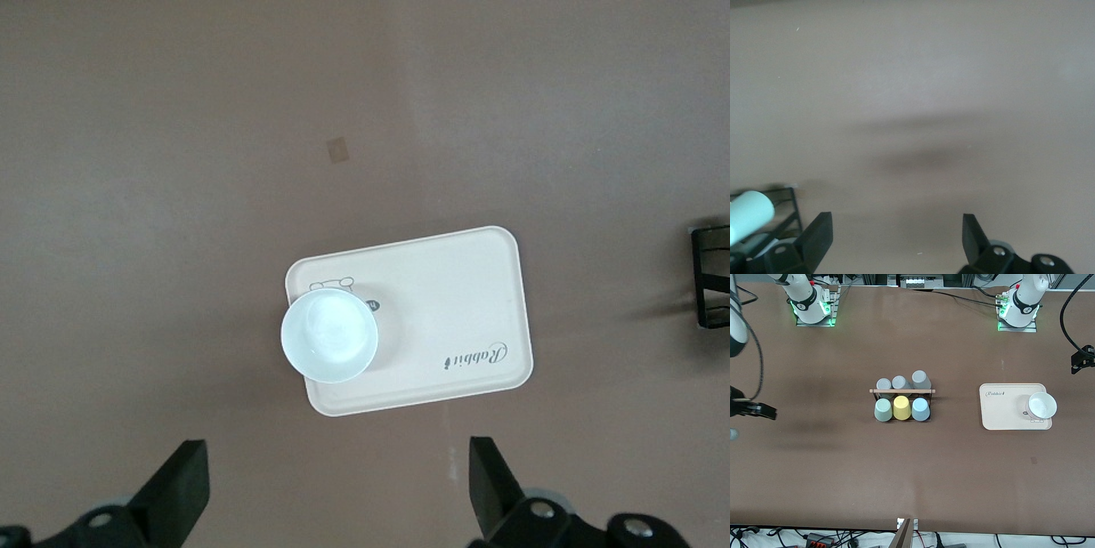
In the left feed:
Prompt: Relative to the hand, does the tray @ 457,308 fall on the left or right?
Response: Should be right.

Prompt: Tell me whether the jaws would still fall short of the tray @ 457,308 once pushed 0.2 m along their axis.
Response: yes

